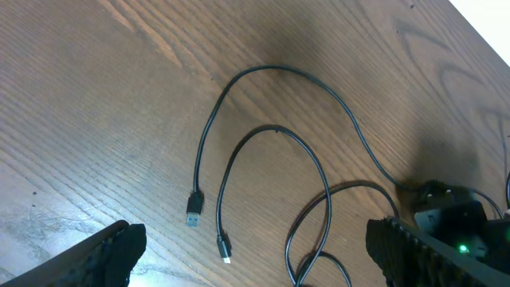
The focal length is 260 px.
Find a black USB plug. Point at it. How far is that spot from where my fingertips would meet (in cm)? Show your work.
Where the fingertips would meet: at (254, 235), depth ~ 9.5 cm
Black USB plug: at (195, 202), depth ~ 28.6 cm
Forward = object depth - fingertip depth = 28.6 - 9.5 = 19.1 cm
Right of the fingertips ~ -6.7 cm
Down from the fingertips ~ 3.1 cm
Distance = sqrt(forward**2 + right**2 + down**2) = sqrt(19.1**2 + (-6.7)**2 + 3.1**2) = 20.5 cm
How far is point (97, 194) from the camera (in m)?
0.260
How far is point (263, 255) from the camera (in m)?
0.307
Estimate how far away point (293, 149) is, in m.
0.322
